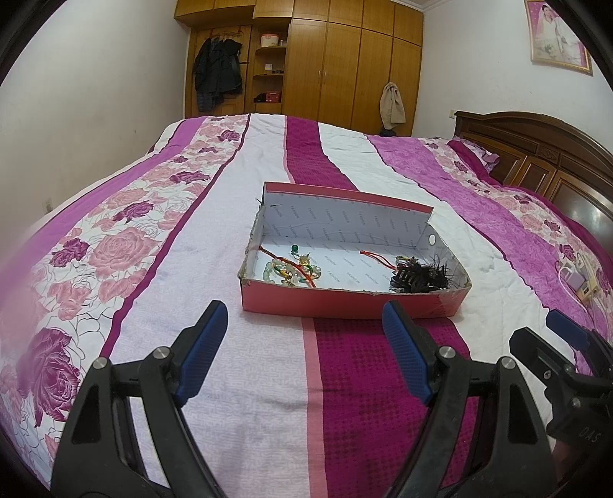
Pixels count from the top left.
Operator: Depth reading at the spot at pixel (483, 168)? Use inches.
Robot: 44 inches.
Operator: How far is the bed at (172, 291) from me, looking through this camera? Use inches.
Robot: 9 inches.
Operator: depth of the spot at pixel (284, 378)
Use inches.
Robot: 7 inches.
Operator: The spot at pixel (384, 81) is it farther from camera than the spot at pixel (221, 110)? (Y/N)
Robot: N.
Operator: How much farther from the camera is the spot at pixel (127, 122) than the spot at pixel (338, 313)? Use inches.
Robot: 48 inches.
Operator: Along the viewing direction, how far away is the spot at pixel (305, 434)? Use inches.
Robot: 5 inches.
